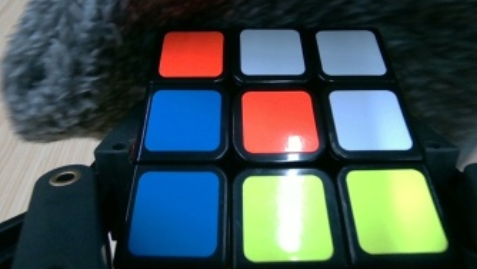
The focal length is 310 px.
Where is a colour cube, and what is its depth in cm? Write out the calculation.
Location: (284, 199)
Endpoints: (137, 163), (422, 156)
Size in the image = √((422 - 137)² + (163 - 156)²) = 285 px
Physical size ≈ 6.4 cm
Distance = focal length × physical size / size in the image = 310 × 6.4 / 285 = 7.0 cm
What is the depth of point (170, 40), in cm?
8.9
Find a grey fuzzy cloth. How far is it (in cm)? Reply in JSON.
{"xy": [452, 6], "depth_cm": 9.6}
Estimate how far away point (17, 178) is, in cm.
22.3
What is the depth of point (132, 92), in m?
0.109
